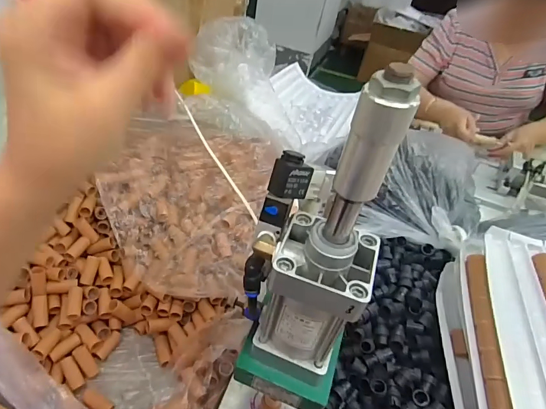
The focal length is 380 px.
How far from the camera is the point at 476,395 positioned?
1.641 feet

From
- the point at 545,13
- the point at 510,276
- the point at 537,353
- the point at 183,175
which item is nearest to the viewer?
the point at 537,353

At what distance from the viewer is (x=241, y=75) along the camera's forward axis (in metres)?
0.881

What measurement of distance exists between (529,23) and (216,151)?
0.946m

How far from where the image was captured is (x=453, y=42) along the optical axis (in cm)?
119.3

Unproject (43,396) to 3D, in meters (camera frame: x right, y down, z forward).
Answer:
(-0.301, 0.252, 0.451)

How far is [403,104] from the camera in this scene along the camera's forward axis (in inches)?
8.28

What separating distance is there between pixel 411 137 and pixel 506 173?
373 mm

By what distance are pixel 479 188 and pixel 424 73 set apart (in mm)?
434

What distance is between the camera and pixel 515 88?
118.5cm

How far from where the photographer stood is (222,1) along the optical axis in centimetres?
112.3

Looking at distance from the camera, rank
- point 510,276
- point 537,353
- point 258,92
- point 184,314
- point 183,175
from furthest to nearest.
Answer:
point 258,92 → point 183,175 → point 184,314 → point 510,276 → point 537,353

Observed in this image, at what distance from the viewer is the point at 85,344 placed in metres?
0.534

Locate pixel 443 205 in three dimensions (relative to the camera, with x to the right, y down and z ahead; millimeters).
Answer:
(304, 4, 730)

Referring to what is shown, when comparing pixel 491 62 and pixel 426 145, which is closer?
pixel 426 145

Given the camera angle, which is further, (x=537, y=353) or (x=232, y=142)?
(x=232, y=142)

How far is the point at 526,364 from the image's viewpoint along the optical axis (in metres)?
0.483

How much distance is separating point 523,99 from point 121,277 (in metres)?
1.167

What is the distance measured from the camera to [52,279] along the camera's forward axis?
1.783ft

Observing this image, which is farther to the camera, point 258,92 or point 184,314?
point 258,92

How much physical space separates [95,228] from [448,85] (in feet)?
3.667

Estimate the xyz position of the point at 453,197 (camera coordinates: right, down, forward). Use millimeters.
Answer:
(325, -12, 741)

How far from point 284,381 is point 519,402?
0.947 feet
